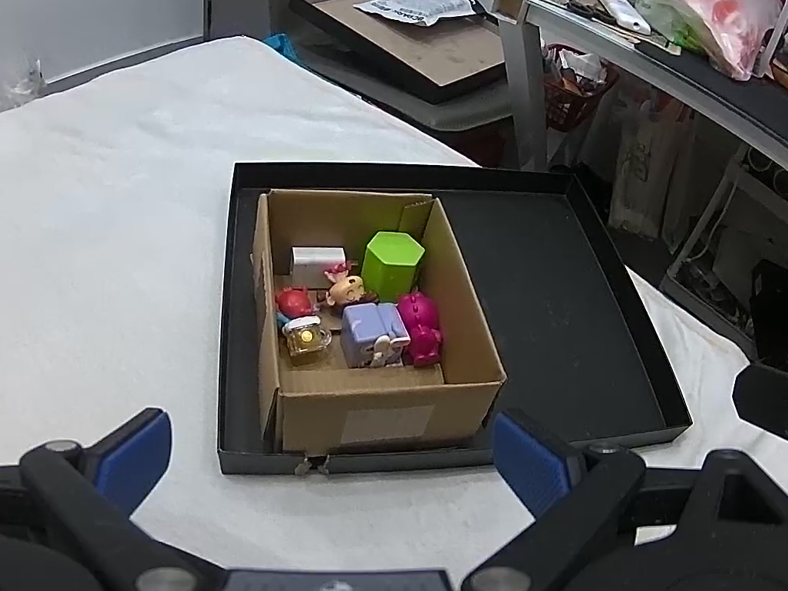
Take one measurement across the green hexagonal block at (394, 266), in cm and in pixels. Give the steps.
Real span ~ 4.9 cm
Opposite edges: (363, 258), (418, 273)
Span in pixels = sqrt((418 - 363)**2 + (273 - 258)**2) = 57 px
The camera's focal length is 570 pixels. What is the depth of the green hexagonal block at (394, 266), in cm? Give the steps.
Depth = focal length * real span / span in pixels = 570 * 4.9 / 57 = 49.0 cm
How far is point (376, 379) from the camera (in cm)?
45.7
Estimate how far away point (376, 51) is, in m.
0.89
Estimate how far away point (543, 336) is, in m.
0.53
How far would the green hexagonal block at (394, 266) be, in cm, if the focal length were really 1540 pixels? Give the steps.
Depth = focal length * real span / span in pixels = 1540 * 4.9 / 57 = 132.4 cm
